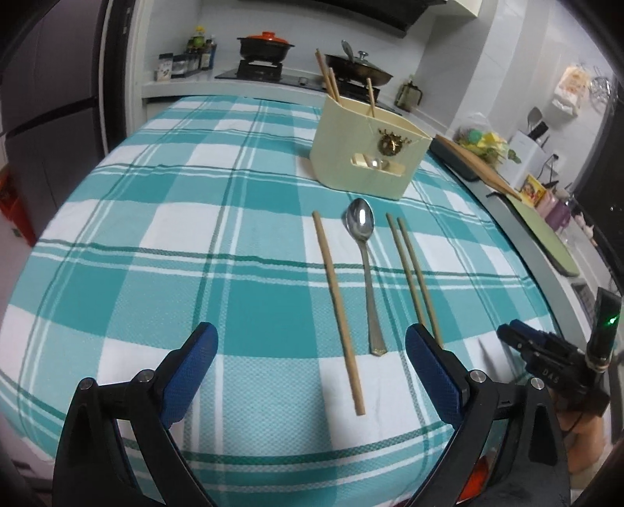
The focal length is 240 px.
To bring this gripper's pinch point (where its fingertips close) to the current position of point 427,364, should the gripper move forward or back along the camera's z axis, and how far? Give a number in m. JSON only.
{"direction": "back", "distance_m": 0.044}

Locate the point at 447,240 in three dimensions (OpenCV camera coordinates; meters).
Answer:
(0.224, -0.029, 0.348)

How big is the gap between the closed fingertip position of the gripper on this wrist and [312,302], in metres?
0.08

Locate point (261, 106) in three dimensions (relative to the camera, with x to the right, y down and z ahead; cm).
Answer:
(-14.3, -44.5, 59.7)

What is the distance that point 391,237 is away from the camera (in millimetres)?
308

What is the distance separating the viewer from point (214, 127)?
0.43 meters

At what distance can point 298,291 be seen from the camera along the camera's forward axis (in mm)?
215

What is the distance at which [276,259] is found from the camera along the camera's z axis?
0.23 m

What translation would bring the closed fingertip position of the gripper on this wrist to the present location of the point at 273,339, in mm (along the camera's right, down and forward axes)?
(-28, 28, 48)

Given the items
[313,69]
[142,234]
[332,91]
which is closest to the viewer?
[142,234]

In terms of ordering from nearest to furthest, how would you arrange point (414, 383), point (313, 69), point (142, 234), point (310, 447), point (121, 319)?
point (310, 447), point (121, 319), point (414, 383), point (142, 234), point (313, 69)

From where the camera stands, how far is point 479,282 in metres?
0.30

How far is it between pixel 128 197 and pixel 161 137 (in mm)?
207

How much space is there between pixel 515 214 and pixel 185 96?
1008 mm

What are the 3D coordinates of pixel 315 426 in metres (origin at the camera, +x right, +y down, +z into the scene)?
(0.004, 0.116, 0.137)

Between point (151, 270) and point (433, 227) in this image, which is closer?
point (151, 270)

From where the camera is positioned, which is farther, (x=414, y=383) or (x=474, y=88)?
(x=474, y=88)

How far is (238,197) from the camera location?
28.5 cm

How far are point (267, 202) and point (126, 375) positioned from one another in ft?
0.80

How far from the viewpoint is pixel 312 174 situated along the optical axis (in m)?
0.37

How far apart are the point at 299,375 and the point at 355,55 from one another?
4.777ft

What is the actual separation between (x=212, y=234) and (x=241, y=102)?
0.58 metres

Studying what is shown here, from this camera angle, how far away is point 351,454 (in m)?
0.12

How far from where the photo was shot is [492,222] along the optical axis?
0.48 m

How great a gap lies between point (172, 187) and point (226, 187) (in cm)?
7.5

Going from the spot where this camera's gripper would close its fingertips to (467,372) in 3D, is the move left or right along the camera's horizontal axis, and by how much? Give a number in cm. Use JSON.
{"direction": "right", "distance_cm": 5.8}

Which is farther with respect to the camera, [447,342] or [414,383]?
[447,342]
